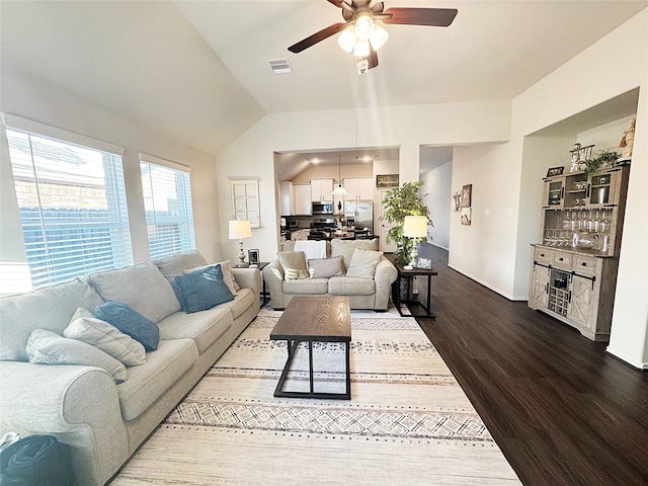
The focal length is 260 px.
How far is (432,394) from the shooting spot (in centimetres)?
197

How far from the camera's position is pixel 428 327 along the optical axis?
309 cm

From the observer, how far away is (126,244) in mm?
2979

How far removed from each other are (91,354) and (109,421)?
36cm

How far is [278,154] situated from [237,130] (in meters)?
0.89

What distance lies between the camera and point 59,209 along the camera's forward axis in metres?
2.26

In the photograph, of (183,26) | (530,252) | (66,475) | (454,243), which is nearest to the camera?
(66,475)

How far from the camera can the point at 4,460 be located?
1050mm

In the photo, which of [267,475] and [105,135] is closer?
[267,475]

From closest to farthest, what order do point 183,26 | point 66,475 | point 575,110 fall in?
1. point 66,475
2. point 183,26
3. point 575,110

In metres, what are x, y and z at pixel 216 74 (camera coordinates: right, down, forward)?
(-1.26, -1.98, 3.04)

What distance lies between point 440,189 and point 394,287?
653 cm

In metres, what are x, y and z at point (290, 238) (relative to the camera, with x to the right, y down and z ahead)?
(-1.04, -0.14, 7.95)

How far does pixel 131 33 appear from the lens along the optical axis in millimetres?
2166

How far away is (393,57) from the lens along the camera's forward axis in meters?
2.86

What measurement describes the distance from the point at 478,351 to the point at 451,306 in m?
1.22

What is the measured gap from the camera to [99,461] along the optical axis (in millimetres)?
1269

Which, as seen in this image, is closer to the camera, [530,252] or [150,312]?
[150,312]

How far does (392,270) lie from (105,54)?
3577mm

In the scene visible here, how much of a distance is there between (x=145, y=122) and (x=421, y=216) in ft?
12.3

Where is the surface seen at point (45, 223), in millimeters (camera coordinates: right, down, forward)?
(-2302, -163, 2137)

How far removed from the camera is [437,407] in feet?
6.06

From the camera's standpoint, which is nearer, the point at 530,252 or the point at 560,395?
the point at 560,395
